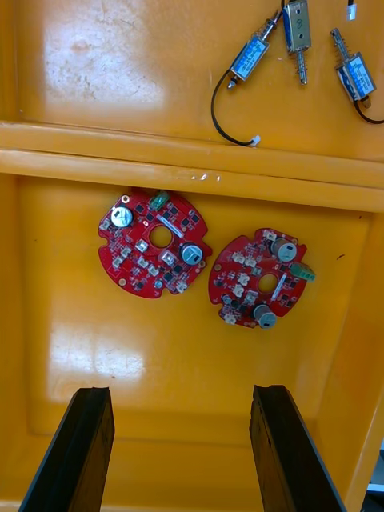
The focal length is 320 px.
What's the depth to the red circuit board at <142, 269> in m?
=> 0.263 meters
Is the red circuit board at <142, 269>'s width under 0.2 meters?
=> yes
